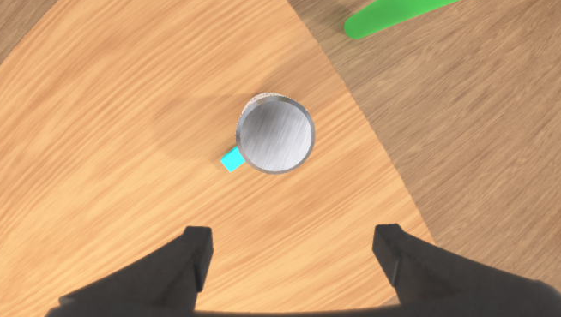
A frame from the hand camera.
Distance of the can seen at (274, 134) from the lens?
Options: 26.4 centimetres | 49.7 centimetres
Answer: 26.4 centimetres
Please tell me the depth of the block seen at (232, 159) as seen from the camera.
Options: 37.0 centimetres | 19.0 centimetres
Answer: 37.0 centimetres
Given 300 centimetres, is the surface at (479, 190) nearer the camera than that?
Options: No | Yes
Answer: Yes
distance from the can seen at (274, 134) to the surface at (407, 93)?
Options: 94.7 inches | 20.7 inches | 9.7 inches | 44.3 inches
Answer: 44.3 inches
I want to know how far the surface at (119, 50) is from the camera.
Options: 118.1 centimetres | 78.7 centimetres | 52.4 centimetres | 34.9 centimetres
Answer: 34.9 centimetres
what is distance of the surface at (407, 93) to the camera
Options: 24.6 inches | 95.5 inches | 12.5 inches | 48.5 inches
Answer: 48.5 inches
